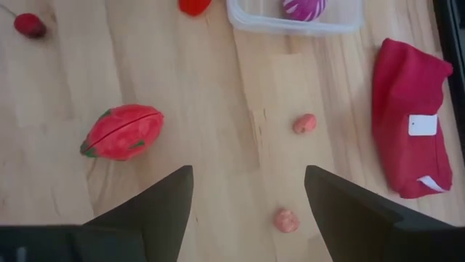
Which way should someone move the large red oval fruit at (125, 131) so it appears centred left-to-right in the photo, with the camera unchanged?
Right.
If someone dragged the large red oval fruit at (125, 131) to the cloth at (410, 75), would that drag bring the object closer to the camera or farther from it?
Farther.
For a robot that picked up the cloth at (410, 75), which way would it carry it to reach the striped purple ball, left or right in the frame?
Left.
Image-space vertical direction needed to move the large red oval fruit at (125, 131) onto the cloth at (410, 75): up or down?
Up.
